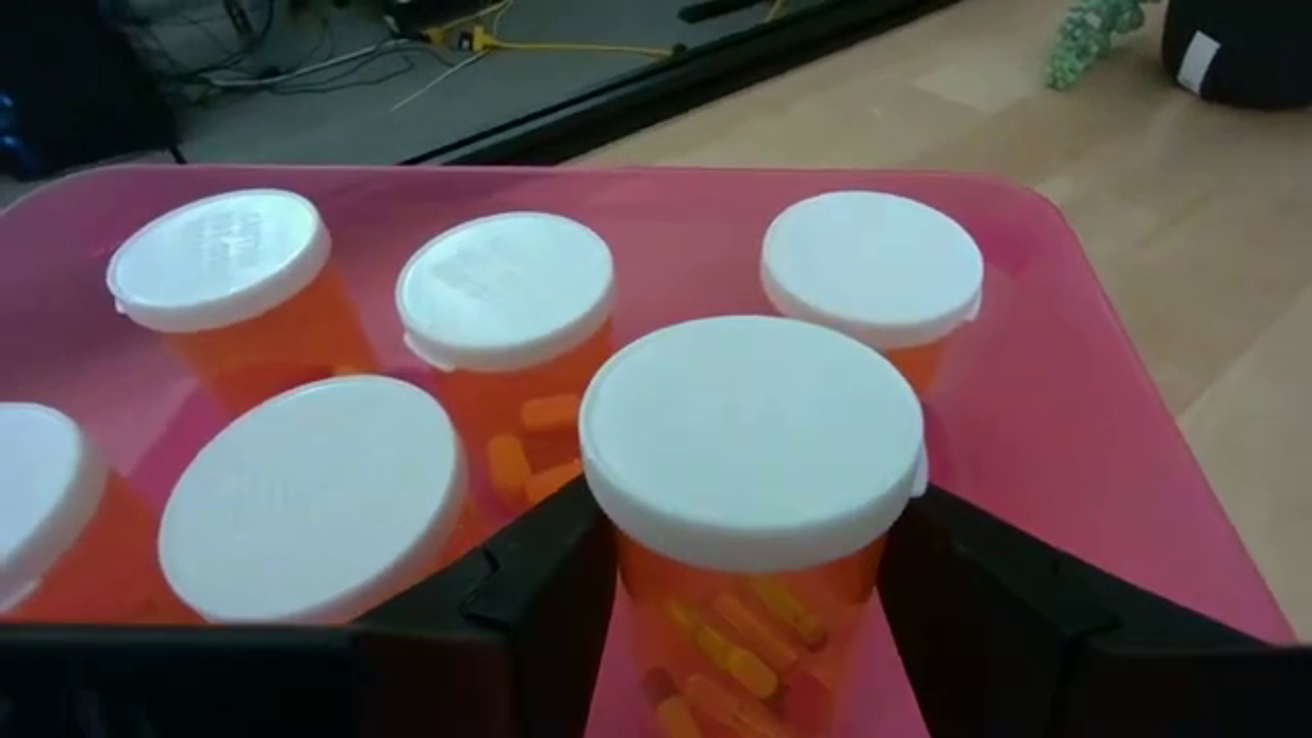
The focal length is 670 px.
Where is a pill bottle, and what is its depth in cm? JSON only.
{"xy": [872, 263], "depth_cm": 12.4}
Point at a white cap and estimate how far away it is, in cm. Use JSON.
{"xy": [753, 431], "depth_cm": 8.3}
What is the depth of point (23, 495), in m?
0.104
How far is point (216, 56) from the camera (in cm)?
226.6
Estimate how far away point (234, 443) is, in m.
0.104
